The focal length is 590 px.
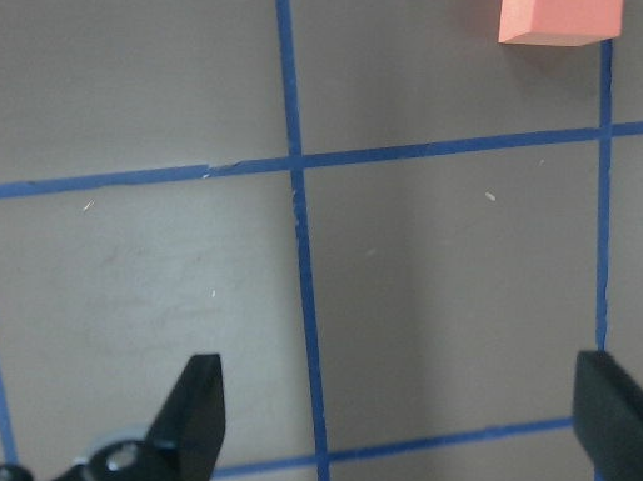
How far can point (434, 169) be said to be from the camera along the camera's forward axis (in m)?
0.44

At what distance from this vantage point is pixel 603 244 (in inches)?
18.03

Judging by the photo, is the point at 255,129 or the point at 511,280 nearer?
the point at 255,129

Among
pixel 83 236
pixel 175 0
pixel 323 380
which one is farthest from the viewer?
pixel 323 380

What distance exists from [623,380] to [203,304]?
36.5 cm

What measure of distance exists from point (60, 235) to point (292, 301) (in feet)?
0.58

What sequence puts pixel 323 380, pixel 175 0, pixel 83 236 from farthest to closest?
pixel 323 380 > pixel 83 236 > pixel 175 0

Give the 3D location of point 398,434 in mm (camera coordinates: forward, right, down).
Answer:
(486, 64, 161)

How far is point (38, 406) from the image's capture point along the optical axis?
1.527 ft

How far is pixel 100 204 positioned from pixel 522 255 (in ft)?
1.06

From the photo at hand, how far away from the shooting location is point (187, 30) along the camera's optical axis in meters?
0.41

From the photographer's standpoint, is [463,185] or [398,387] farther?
[398,387]

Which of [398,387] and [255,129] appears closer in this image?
[255,129]

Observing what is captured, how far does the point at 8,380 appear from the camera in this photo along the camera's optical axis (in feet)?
1.51

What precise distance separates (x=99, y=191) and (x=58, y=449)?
0.21 m

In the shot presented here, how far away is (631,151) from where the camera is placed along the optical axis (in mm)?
443

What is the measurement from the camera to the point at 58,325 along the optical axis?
1.484 ft

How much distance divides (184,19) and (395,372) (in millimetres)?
311

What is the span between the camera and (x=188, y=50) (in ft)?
1.36

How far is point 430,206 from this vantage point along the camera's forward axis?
44.5cm

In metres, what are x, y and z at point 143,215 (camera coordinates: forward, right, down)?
(0.437, -0.131, -0.019)

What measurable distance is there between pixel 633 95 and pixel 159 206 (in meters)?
0.37

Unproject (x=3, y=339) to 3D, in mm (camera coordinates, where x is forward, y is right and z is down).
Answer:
(453, -238, 74)
